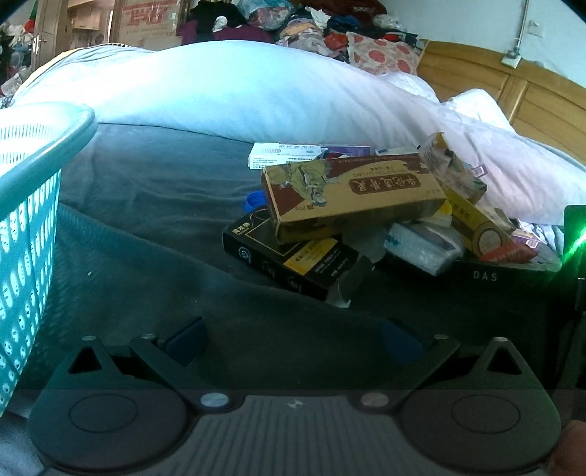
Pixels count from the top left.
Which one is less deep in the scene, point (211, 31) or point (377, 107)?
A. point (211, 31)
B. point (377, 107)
B
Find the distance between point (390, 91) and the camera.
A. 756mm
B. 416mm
B
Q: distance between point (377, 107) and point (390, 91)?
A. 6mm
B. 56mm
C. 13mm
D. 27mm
B
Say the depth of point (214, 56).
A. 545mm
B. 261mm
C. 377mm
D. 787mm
C
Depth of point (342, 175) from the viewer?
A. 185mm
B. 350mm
A
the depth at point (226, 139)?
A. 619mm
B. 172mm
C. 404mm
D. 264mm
C
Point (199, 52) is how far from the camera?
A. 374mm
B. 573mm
A
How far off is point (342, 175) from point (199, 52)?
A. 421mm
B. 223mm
A
